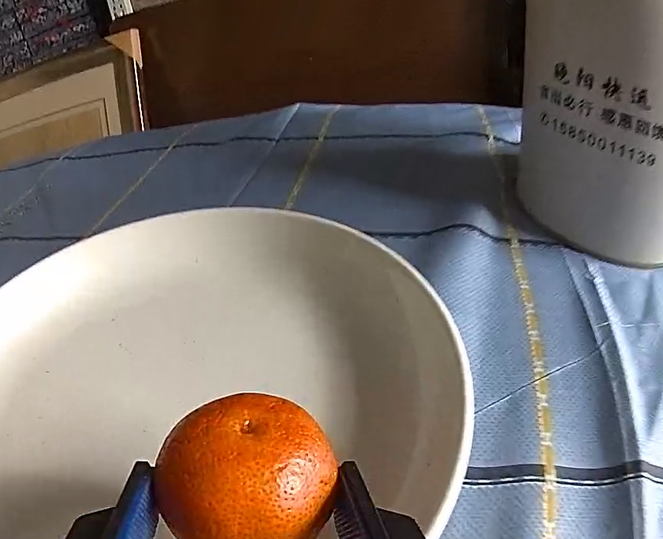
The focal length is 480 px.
Q: Where along the depth axis is pixel column 353, row 523, counting from the camera? A rough figure will do. Don't use digits.
A: ninety-five millimetres
Q: Between pixel column 475, row 53 and pixel column 27, row 176, how far is it? A rough figure will do. Don't use digits.
A: eight hundred eighty-eight millimetres
Q: ok so pixel column 475, row 53 and pixel column 107, row 267, which one is further away from the camera in this shot
A: pixel column 475, row 53
Q: For this image, is the camera closer to pixel column 27, row 176 or not, when compared with pixel column 214, row 196? (Y/N)
A: N
Q: Between pixel column 91, row 537 and pixel column 130, row 316, which is nearer the lens?
A: pixel column 91, row 537
